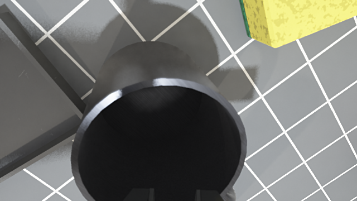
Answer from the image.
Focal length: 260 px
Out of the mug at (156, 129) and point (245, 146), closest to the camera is point (245, 146).
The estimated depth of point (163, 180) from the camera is 6.6 inches.
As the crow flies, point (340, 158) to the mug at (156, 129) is 7.6 inches.
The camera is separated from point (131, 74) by 4.6 inches.
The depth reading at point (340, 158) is 10.3 inches.
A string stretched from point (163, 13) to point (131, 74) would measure 3.0 inches.
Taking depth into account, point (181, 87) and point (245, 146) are 3.2 inches apart.
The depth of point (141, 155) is 7.5 inches.
